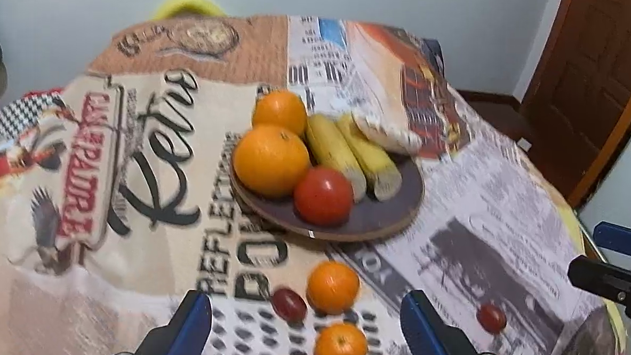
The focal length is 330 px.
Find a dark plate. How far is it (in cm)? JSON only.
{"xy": [381, 219], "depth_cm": 29.0}
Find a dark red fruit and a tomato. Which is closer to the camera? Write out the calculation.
Dark red fruit: pixel (289, 302), depth ≈ 22.0 cm
Tomato: pixel (324, 196), depth ≈ 25.9 cm
Compare the depths: 22.0 < 25.9
Closer to the camera: dark red fruit
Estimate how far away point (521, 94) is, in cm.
185.2
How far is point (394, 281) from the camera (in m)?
0.256
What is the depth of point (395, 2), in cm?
127.3
